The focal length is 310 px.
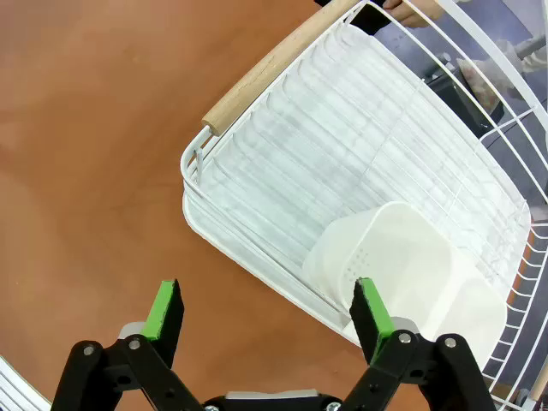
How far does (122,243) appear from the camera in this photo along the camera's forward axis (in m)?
0.281

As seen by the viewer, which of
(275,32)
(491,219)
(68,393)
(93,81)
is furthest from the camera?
(491,219)

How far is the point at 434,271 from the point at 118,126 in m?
0.317

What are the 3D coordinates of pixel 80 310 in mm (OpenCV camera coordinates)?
(-199, 102, 263)

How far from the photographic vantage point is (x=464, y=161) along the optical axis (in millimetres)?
371

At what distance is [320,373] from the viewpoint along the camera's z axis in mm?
304

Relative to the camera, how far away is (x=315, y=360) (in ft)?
1.000

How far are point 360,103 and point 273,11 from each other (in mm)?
164

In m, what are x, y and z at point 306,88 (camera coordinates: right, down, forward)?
(0.037, -0.139, 0.333)

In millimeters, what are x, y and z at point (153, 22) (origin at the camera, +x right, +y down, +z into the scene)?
(-147, -230, 309)

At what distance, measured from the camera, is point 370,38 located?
1.177 feet

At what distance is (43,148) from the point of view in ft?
0.889

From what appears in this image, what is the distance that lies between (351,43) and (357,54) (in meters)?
0.018

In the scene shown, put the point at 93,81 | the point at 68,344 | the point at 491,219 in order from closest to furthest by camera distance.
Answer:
1. the point at 68,344
2. the point at 93,81
3. the point at 491,219

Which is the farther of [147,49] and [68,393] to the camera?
[147,49]

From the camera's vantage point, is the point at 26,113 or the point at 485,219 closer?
the point at 26,113

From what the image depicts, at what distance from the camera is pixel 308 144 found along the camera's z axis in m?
0.326

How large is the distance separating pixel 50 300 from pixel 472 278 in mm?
385

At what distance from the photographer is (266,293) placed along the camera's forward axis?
0.995ft

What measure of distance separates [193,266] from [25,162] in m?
0.231

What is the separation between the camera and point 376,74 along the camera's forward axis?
0.354 metres

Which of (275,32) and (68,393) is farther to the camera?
(275,32)

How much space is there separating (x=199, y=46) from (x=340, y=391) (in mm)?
428
